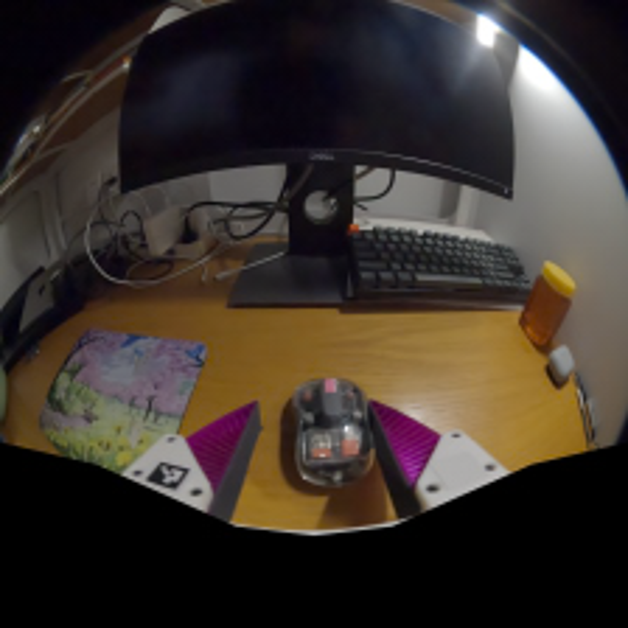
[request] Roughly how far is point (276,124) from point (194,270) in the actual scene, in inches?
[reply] Around 11.6 inches, point to point.
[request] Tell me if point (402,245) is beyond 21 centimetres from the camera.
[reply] Yes
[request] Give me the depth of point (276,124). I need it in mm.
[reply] That's 204 millimetres.
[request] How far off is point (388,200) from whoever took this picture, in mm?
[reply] It's 521 millimetres away.
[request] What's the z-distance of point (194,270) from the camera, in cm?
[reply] About 40.3 centimetres.
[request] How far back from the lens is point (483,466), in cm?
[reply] 6.4 centimetres or so.
